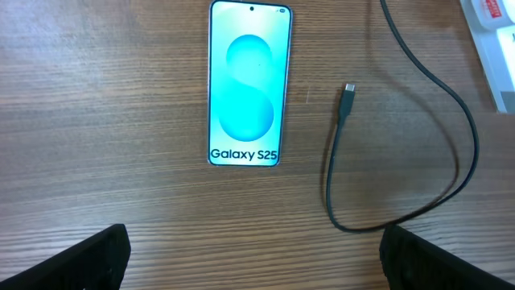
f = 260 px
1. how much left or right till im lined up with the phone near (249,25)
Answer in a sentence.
Compared with the fingertips, the phone near (249,25) sits off to the side by 7 mm to the left.
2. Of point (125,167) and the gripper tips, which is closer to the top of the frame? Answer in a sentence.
Point (125,167) is nearer the top of the frame than the gripper tips.
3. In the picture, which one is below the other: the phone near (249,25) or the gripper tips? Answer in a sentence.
In the picture, the gripper tips are below the phone near (249,25).
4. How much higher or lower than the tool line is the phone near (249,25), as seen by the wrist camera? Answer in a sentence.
In the gripper frame, the vertical correction needed to align with the phone near (249,25) is 67 mm up.
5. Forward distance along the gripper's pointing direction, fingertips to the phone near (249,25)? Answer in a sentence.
The axial distance from the jaws to the phone near (249,25) is 174 mm.
